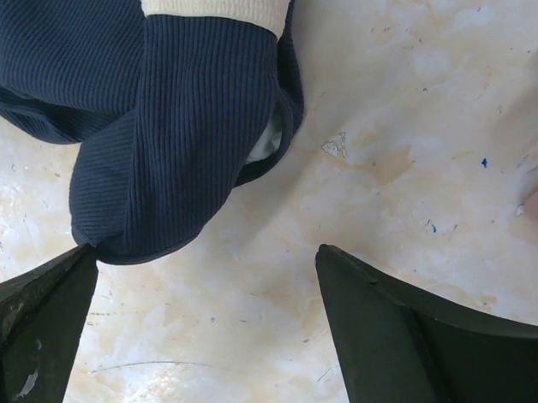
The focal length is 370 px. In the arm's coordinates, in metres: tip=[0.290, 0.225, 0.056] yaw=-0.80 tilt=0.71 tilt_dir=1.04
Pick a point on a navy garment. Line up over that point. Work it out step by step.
Navy garment: pixel (158, 88)
Spot straight below the gripper: (228, 225)
Gap right in the image ≈ -0.016 m
Gap up in the image ≈ 0.061 m
Image right, in the arm's axes = (cos(yaw), sin(yaw)) = (cos(-0.80), sin(-0.80)) = (0.697, -0.717)
Image up, in the arm's axes = (-sin(yaw), cos(yaw)) = (0.717, 0.697)
Move = gap right · image right + gap up · image up = -0.016 · (0.697, -0.717) + 0.061 · (0.717, 0.697) = (0.033, 0.054) m
New position = tip + move = (0.290, 0.225) + (0.033, 0.054) = (0.323, 0.279) m
Length of the move = √(0.033² + 0.054²) = 0.063 m
Lined up to begin with (within 0.02 m)? 0.063 ≥ 0.02, so no
